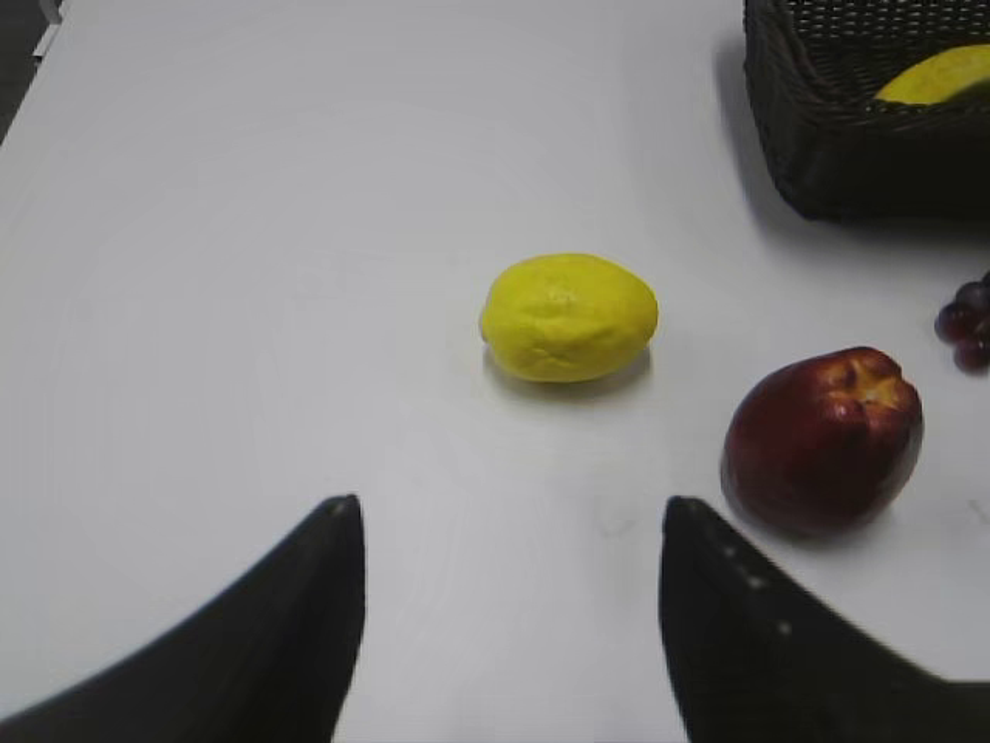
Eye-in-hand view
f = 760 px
Input: In gripper coordinates, how is the basket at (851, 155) offset from the fingertips in millimetres? No need to be exact. Format: JSON Positive means left and up and forward.
Output: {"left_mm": -167, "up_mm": 30, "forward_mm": 282}
